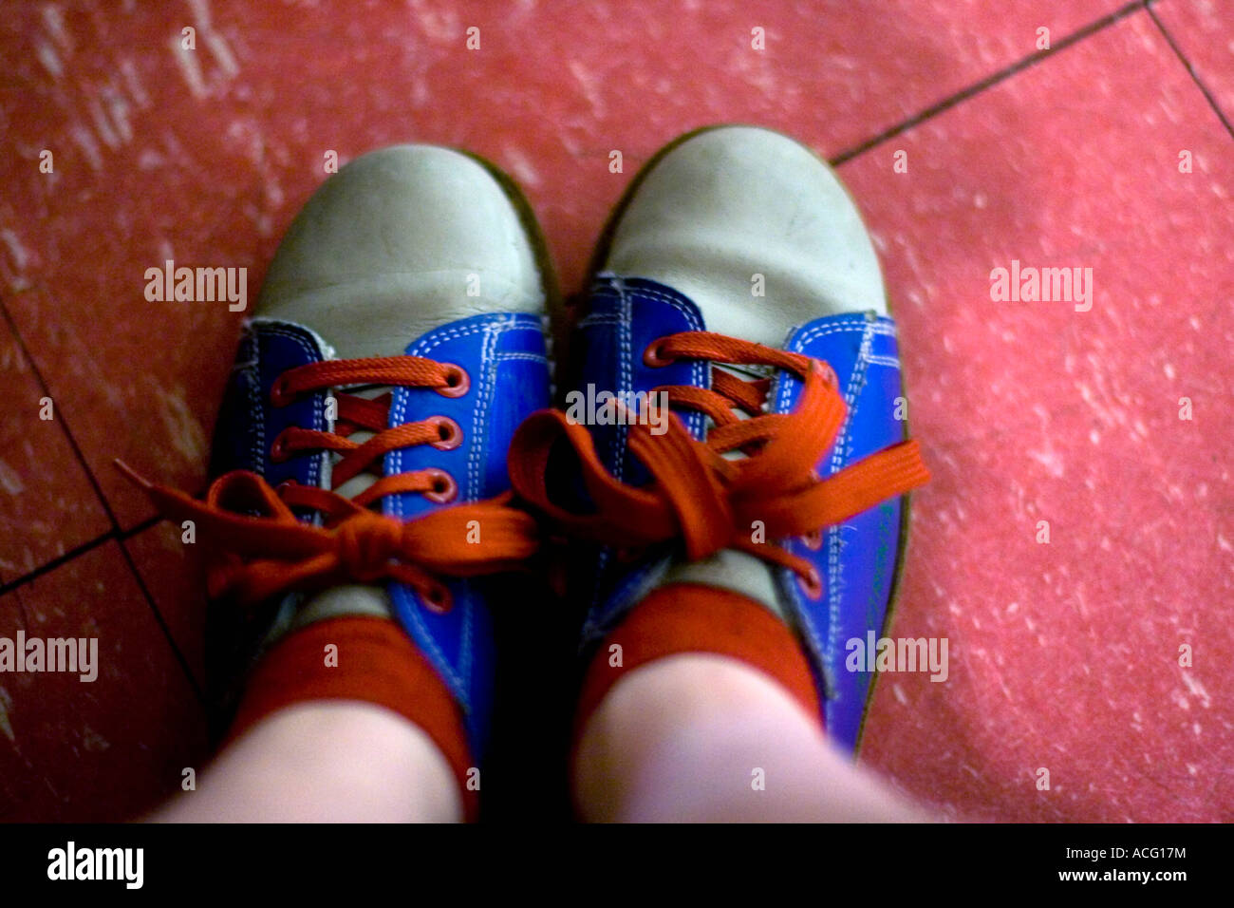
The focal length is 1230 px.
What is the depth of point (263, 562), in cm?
39.1
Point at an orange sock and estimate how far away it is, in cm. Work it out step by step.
Location: (361, 680)
Opposite edges: (267, 655), (461, 719)
Span in pixels = √((461 - 267)² + (719 - 655)²) = 204 px
Real span ≈ 6.2 cm
Depth = focal length · real span / span in pixels = 1230 · 6.2 / 204 = 37.4 cm
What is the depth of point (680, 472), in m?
0.378
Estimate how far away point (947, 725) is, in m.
0.464
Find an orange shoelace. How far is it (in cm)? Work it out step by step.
Location: (717, 480)
Opposite edges: (510, 468), (917, 457)
Span in pixels = √((917 - 510)² + (468 - 457)²) = 407 px
Real span ≈ 12.7 cm
Depth = focal length · real span / span in pixels = 1230 · 12.7 / 407 = 38.4 cm
